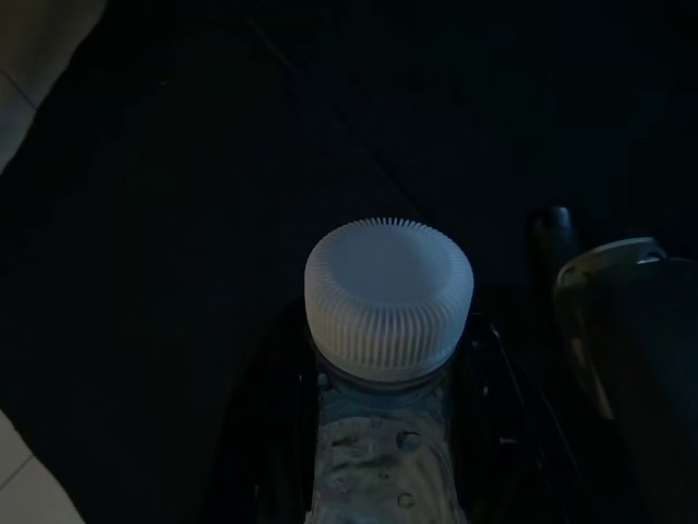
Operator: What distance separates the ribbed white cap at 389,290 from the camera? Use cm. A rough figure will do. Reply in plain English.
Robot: It's 7 centimeters away.
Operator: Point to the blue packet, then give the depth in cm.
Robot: The camera can't see the blue packet from here.
